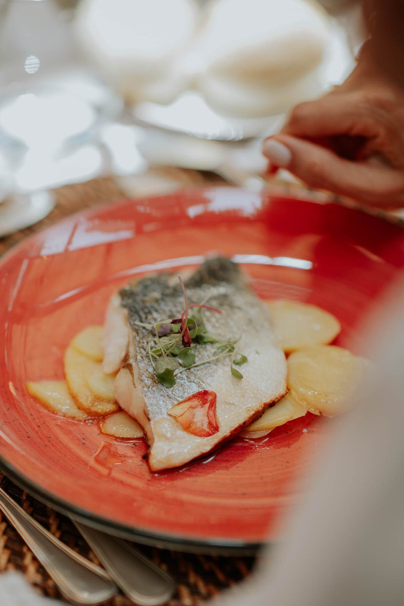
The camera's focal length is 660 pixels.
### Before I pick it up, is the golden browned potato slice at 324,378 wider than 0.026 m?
yep

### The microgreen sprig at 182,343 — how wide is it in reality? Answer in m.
0.05 m

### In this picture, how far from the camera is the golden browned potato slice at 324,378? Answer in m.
0.40 m

